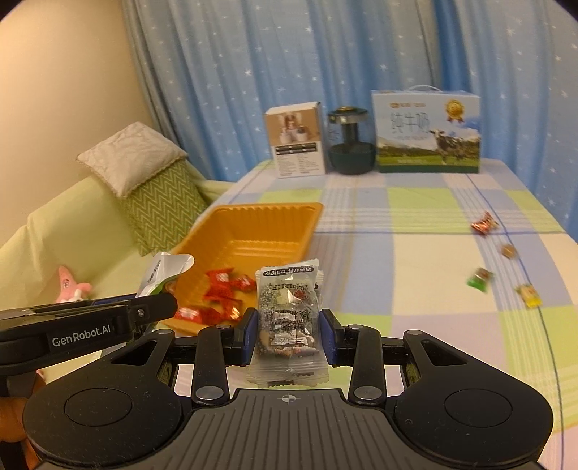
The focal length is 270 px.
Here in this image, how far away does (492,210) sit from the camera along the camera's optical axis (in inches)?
16.53

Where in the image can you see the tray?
[260, 224]

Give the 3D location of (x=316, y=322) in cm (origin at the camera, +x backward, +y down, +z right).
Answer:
(-13.7, 3.8, 1.5)

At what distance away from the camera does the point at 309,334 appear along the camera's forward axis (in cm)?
13.4

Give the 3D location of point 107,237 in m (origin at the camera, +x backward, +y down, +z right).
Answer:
(-1.117, -0.060, -0.891)

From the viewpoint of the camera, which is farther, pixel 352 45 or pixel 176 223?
pixel 176 223

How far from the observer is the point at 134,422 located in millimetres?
42

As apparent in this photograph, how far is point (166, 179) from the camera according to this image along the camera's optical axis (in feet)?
3.882

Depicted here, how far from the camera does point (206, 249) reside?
45.9cm

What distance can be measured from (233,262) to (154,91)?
139.3cm

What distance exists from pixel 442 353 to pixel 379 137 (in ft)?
2.040

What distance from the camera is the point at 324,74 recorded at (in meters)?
0.812

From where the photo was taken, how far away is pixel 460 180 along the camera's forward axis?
537mm

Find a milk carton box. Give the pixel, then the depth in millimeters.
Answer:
(427, 131), 539 millimeters

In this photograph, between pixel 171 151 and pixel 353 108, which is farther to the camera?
pixel 171 151

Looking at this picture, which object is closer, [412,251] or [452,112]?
[412,251]

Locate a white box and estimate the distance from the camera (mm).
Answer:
[297,139], 649 mm

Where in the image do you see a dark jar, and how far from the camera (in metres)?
(350,144), 0.642 metres

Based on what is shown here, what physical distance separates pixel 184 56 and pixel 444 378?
1601 millimetres

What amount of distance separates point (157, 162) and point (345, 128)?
0.931m

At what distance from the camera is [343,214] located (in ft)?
1.672
